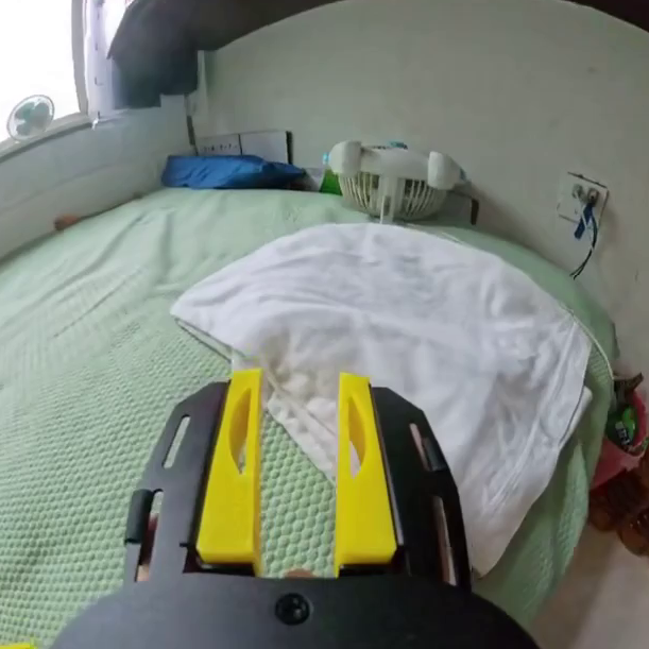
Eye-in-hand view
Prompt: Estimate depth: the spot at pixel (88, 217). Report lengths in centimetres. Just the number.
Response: 101.0

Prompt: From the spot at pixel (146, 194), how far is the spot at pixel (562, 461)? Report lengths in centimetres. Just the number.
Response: 155.5

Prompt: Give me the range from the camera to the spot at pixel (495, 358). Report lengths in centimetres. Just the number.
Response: 21.0

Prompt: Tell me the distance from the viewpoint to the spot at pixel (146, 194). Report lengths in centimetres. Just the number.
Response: 115.0

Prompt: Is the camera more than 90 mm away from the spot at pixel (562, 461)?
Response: yes

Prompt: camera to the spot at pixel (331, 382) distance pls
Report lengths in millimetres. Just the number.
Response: 201

